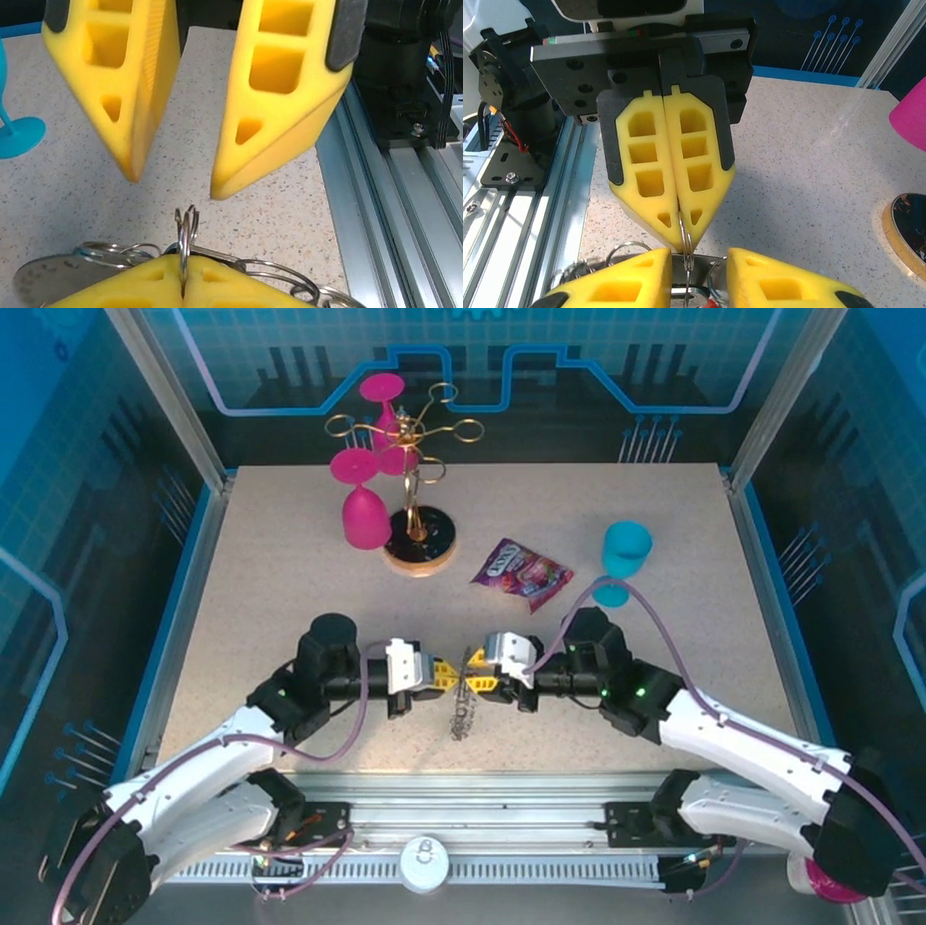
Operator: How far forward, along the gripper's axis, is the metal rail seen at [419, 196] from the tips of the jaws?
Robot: 19.6 cm more.
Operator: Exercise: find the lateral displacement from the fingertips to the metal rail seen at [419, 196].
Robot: From here, 19.3 cm to the right.
